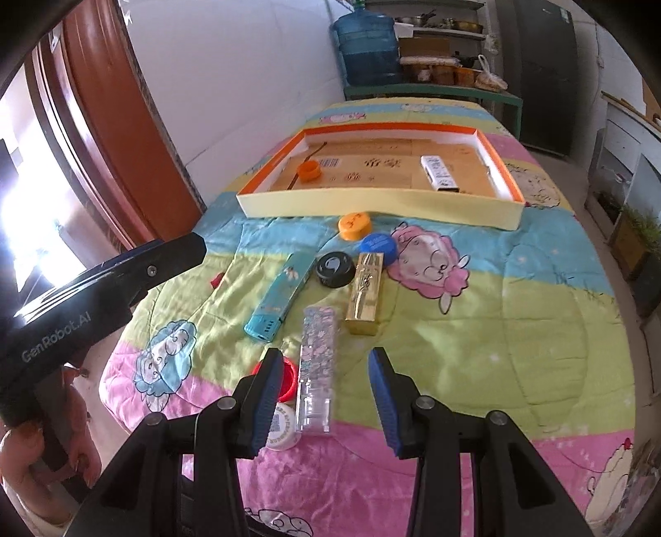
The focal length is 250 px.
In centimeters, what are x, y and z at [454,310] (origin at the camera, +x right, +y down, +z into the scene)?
(8.8, 1.5, 16.1)

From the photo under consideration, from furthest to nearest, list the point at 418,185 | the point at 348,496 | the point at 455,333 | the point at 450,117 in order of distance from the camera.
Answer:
the point at 450,117
the point at 418,185
the point at 455,333
the point at 348,496

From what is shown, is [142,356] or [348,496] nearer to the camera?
[348,496]

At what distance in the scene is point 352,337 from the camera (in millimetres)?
166

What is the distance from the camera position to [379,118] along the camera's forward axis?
467 mm

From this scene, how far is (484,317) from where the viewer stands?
15.2cm

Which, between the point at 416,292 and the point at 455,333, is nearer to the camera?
the point at 455,333

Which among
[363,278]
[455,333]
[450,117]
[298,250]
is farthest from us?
[450,117]

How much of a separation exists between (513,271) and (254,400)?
206mm

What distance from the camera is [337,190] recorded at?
0.735ft

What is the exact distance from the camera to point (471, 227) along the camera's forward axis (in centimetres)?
20.2

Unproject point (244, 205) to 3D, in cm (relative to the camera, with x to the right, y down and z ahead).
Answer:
(-9.6, -9.6, 26.9)

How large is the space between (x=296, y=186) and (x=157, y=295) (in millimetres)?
215

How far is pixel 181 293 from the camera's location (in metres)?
0.229

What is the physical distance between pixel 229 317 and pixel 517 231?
10.92 inches

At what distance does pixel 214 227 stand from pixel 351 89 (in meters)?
1.015

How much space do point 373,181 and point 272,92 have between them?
0.383 metres

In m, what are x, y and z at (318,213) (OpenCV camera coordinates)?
(-0.010, -0.077, 0.253)

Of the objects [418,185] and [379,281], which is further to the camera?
[418,185]

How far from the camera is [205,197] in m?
0.329

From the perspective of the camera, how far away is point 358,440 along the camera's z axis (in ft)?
0.406

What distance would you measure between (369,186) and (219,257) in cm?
18.6

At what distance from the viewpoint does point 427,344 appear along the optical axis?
0.151 m
